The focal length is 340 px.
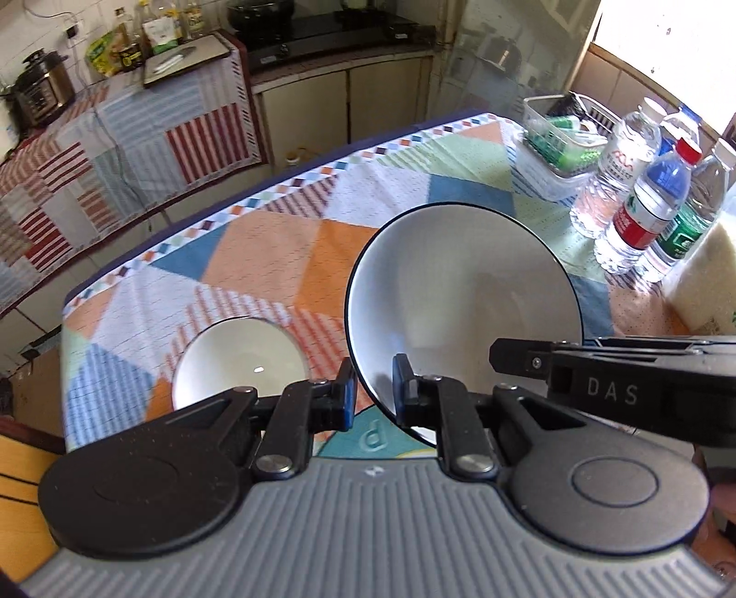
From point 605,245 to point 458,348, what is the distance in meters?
0.335

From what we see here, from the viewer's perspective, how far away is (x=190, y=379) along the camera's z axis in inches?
9.93

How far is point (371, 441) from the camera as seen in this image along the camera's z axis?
0.832ft

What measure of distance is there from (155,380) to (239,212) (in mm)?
240

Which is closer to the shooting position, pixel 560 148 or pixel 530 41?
pixel 560 148

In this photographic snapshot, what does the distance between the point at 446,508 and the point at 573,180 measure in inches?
18.43

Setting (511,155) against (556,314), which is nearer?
(556,314)

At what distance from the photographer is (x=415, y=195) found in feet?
1.453

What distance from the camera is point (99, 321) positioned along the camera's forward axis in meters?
0.336

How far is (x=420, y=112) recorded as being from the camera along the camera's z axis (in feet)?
4.579

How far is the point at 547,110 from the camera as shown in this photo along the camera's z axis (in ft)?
1.360

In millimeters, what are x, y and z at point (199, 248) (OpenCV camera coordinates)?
(-218, -46, 396)

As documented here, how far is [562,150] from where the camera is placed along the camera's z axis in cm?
36.7

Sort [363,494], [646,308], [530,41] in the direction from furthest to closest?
[530,41], [646,308], [363,494]

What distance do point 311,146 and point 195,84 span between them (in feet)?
1.772

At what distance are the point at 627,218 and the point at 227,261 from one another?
1.578ft

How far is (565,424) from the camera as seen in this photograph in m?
0.071

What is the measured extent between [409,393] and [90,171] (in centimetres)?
118.9

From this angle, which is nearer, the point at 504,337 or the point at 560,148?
the point at 504,337

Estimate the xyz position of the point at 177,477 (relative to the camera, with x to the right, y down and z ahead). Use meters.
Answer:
(-0.037, 0.037, 0.050)

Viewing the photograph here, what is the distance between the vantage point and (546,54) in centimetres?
65.6

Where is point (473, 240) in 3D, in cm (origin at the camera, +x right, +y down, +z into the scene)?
(5.2, -2.3, 16.9)

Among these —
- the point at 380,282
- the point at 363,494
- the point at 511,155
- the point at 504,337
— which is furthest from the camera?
the point at 511,155
